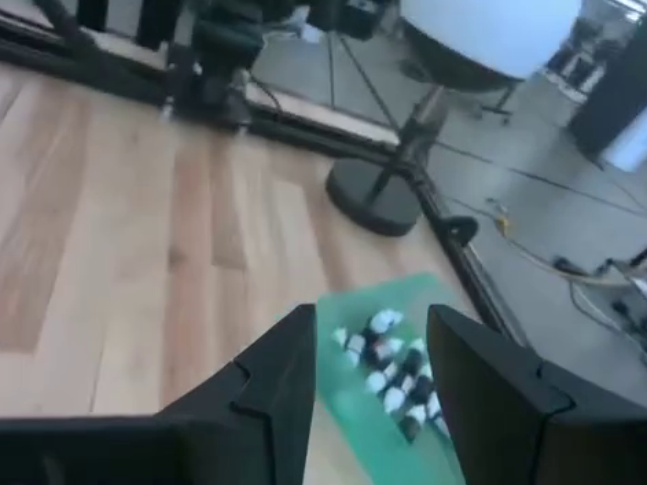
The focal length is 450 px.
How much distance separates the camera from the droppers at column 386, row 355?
Around 44.6 centimetres.
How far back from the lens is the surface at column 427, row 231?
70.4 centimetres.
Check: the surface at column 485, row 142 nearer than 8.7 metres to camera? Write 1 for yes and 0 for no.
1
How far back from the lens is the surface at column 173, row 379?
35.1 centimetres.
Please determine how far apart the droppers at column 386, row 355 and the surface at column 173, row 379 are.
Around 20.4 centimetres, point to point.
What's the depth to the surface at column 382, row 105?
I'd say 359.7 centimetres.
